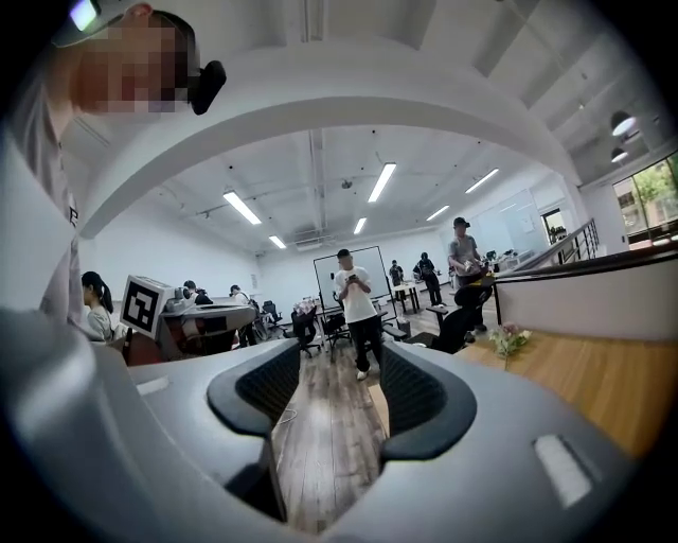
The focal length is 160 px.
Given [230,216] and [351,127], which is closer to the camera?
[351,127]

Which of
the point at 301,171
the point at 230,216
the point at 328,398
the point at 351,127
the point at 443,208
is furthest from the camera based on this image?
the point at 443,208

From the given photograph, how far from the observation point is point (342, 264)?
190.0 cm

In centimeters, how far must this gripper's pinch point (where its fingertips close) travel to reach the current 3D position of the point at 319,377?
244.2

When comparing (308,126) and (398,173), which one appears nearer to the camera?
(308,126)

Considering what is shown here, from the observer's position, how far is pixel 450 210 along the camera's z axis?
17.979 ft

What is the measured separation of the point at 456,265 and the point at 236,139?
276.4cm

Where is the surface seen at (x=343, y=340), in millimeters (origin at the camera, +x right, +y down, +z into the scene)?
(94, 1628, 3386)

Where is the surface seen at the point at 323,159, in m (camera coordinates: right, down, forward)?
(-0.299, -2.043, 2.665)

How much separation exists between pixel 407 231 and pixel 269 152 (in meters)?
5.44

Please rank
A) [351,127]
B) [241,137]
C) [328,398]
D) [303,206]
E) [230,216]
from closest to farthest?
[241,137], [328,398], [351,127], [230,216], [303,206]

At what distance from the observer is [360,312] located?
1794 millimetres

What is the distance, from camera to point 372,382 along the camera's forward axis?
1.66 m

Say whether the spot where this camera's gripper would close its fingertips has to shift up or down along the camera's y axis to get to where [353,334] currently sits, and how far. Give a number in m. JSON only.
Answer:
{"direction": "down", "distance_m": 0.753}

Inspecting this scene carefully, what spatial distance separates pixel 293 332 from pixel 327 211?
378.4 centimetres

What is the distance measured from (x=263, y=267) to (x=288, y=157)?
429.9cm

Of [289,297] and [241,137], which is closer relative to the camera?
[241,137]

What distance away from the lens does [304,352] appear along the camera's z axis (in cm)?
302.6

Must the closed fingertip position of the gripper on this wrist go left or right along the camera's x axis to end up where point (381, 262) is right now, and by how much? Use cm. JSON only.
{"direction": "right", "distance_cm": 77.6}

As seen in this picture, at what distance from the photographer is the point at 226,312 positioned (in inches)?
7.46

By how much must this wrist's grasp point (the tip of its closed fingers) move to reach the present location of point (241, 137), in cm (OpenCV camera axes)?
(-59.5, -85.2, 61.3)

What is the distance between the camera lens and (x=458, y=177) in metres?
4.18

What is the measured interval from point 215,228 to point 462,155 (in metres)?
6.95

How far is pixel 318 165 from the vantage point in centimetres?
280.7

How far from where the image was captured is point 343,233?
589.7 centimetres

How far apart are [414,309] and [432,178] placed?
398.1 cm

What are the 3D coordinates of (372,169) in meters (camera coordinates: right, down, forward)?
(0.807, -2.435, 3.525)
